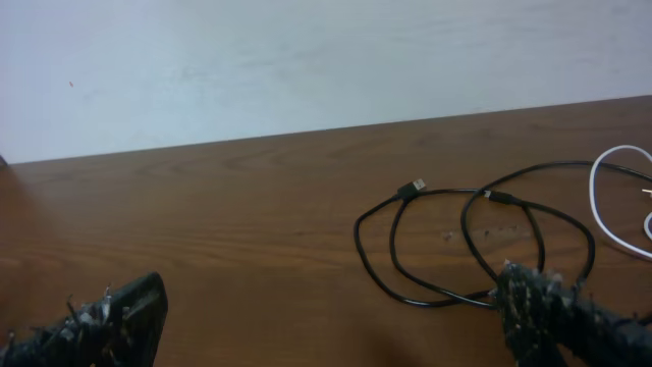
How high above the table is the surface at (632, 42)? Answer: around 8.8 cm
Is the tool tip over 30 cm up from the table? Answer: no
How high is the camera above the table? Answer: around 24.4 cm
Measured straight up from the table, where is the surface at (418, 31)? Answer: around 14.7 cm
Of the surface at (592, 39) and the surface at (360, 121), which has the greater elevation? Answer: the surface at (592, 39)
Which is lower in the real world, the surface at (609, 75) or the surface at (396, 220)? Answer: the surface at (396, 220)
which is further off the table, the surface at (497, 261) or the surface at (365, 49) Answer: the surface at (365, 49)
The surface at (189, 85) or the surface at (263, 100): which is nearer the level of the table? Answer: the surface at (263, 100)
